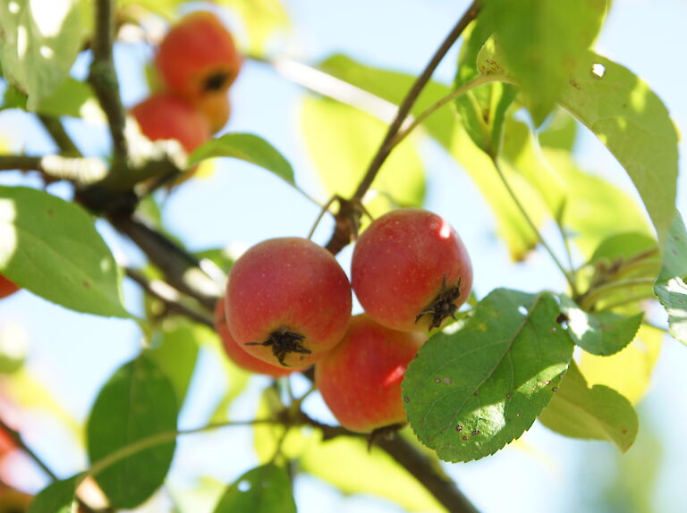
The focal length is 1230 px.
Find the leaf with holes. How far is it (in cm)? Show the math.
Pixel: (621, 126)
Opposite edges: (485, 46), (676, 187)
Apparent span = sqrt((676 - 485)**2 + (187 - 46)**2) = 237 px
Real span ~ 5.0 cm
Depth = focal length * real span / apparent span = 1230 * 5.0 / 237 = 25.9 cm
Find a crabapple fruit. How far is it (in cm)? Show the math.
Pixel: (287, 301)
Opposite edges: (273, 239), (302, 367)
Apparent span = sqrt((302 - 273)**2 + (367 - 239)**2) = 131 px
Real span ~ 3.0 cm
Depth = focal length * real span / apparent span = 1230 * 3.0 / 131 = 28.2 cm
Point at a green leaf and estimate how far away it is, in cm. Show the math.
Pixel: (453, 147)
Opposite edges: (334, 56), (536, 235)
Apparent span = sqrt((536 - 334)**2 + (235 - 56)**2) = 270 px
Real span ~ 8.3 cm
Depth = focal length * real span / apparent span = 1230 * 8.3 / 270 = 37.8 cm
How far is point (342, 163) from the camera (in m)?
0.409
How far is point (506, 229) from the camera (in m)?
0.390
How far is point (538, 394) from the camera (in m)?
0.264
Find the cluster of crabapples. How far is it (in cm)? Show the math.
Pixel: (320, 321)
Opposite edges: (225, 348), (470, 273)
Apparent span = sqrt((470 - 225)**2 + (348 - 273)**2) = 256 px
Real span ~ 5.8 cm
Depth = focal length * real span / apparent span = 1230 * 5.8 / 256 = 27.9 cm
